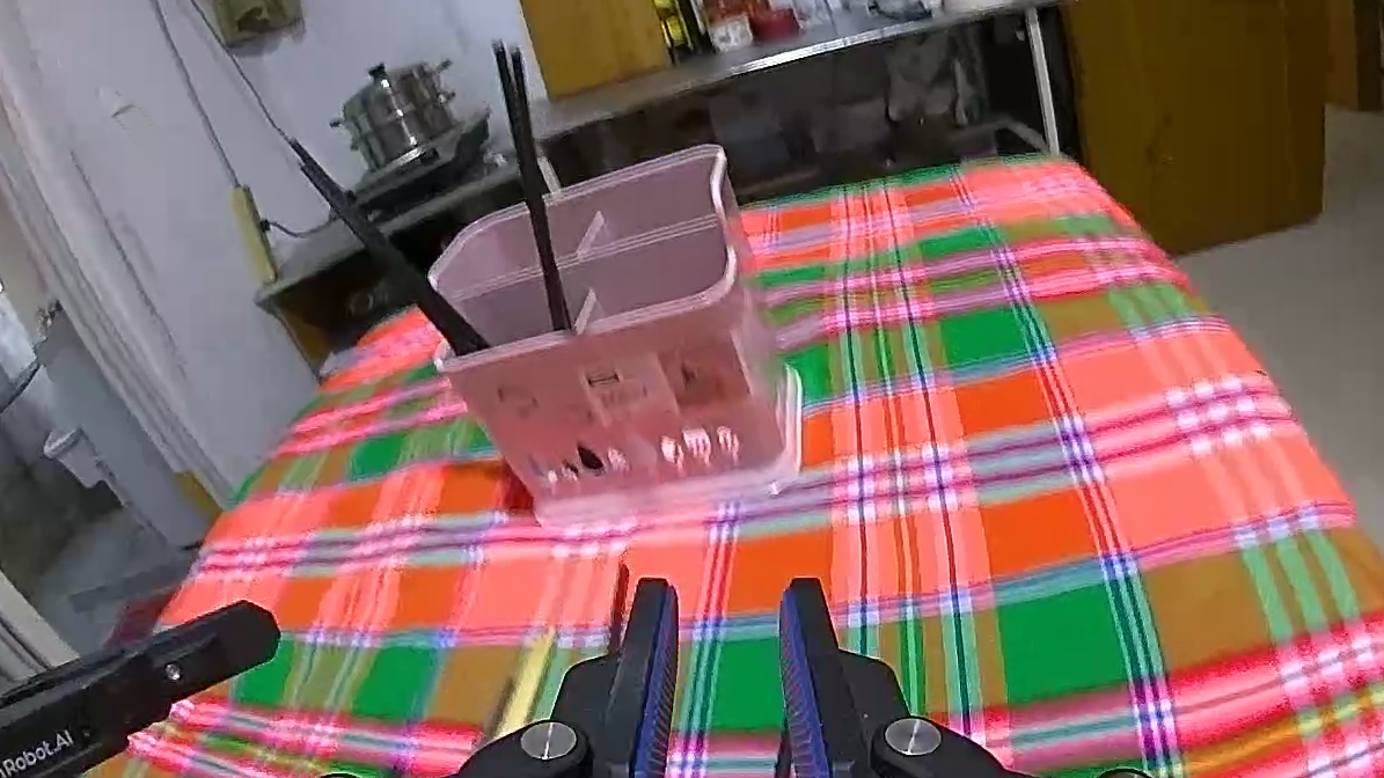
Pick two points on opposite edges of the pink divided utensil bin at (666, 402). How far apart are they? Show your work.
Actual size: about 17.4 cm
Edge pixels: (559, 191), (661, 509)
Size in pixels = sqrt((661 - 559)^2 + (509 - 191)^2) = 334 px
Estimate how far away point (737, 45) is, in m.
1.43
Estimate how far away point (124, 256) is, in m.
1.00
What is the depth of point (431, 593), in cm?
35.6
